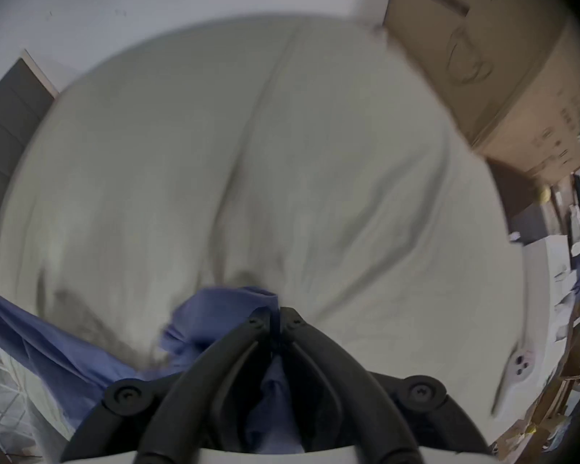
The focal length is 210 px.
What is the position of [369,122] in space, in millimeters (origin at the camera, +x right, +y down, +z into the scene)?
(121, -159, 264)

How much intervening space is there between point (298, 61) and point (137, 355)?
1.746ft

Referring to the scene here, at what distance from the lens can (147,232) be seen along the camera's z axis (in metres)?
0.206

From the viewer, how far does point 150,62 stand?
0.333 m

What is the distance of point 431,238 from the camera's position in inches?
8.63

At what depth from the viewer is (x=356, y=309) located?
0.195 metres

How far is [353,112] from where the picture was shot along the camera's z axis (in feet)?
0.882

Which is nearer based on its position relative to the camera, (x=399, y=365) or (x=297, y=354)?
(x=297, y=354)

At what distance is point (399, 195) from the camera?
23.2cm

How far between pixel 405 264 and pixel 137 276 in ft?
1.009

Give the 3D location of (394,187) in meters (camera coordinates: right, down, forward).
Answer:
(0.132, -0.054, 0.235)

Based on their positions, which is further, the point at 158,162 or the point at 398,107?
the point at 398,107

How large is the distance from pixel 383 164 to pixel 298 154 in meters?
0.113

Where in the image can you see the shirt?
[222,307]

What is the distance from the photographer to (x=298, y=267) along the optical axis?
0.204 m

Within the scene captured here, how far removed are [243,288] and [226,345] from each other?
117 mm

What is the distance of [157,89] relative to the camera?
0.286 m
